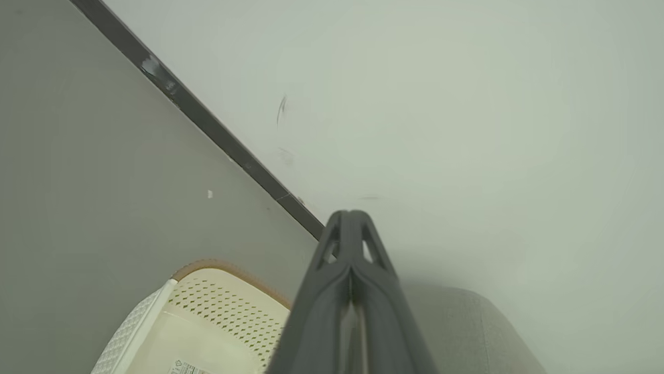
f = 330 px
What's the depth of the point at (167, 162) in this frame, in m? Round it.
Somewhere near 0.58 metres.
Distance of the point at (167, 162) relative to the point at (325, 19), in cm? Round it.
36 centimetres
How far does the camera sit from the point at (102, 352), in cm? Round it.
Somewhere near 41 centimetres.
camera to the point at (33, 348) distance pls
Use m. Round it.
Somewhere near 0.36 metres.
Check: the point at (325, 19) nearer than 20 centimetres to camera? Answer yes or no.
No.
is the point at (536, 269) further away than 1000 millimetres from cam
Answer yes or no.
No.
